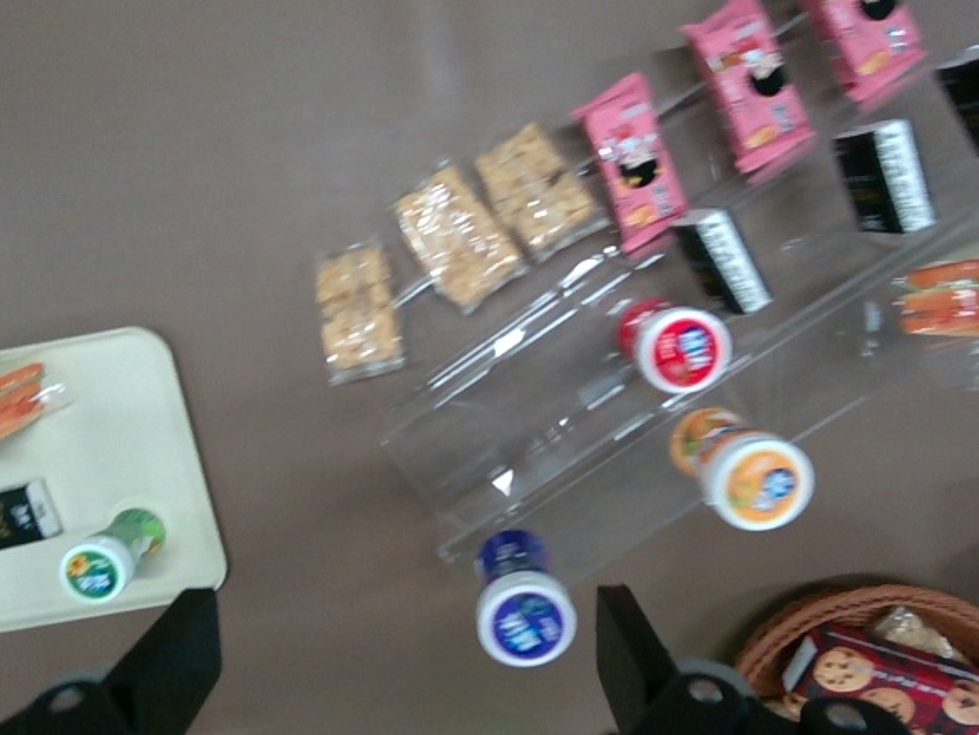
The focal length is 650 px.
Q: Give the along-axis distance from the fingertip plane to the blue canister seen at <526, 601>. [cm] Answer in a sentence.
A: To be level with the blue canister seen at <526, 601>, the gripper must still advance 21.0 cm.
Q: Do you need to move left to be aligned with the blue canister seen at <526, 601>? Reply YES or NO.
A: NO.
